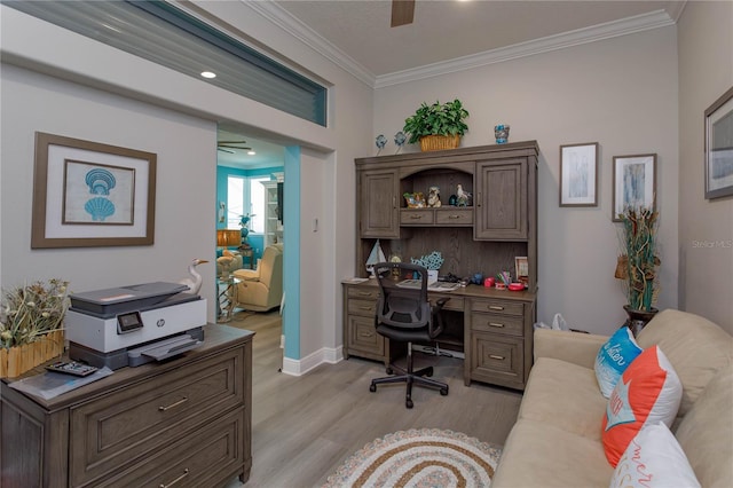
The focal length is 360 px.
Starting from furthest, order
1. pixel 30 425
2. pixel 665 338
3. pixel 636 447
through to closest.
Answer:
pixel 665 338 → pixel 30 425 → pixel 636 447

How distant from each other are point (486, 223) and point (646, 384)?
198 cm

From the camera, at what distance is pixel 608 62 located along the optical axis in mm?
3092

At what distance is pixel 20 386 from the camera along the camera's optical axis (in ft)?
4.08

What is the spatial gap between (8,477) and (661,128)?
14.4 ft

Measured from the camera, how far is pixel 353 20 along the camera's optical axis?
9.55ft

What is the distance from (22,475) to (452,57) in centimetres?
408

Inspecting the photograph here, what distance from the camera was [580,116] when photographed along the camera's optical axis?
3195 millimetres

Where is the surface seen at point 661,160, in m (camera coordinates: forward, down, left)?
(2.92, -0.66, -2.36)

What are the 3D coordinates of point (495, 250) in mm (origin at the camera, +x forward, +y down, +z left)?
(3510, 61, -1240)

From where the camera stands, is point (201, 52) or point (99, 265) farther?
point (201, 52)

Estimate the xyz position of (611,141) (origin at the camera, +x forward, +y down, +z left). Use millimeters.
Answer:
(3080, -865, -2065)

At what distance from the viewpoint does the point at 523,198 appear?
3018 mm

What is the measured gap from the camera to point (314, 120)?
3361mm

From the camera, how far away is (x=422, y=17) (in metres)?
2.90

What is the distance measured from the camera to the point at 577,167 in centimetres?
318

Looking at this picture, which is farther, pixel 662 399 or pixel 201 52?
pixel 201 52

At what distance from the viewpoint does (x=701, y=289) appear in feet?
7.50

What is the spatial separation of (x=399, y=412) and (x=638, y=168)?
2.72m

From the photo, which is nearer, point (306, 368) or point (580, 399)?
point (580, 399)

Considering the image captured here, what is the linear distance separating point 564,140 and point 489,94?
2.75ft

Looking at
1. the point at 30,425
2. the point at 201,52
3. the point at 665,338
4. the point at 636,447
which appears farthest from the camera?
the point at 201,52

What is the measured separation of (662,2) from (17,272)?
4310 millimetres
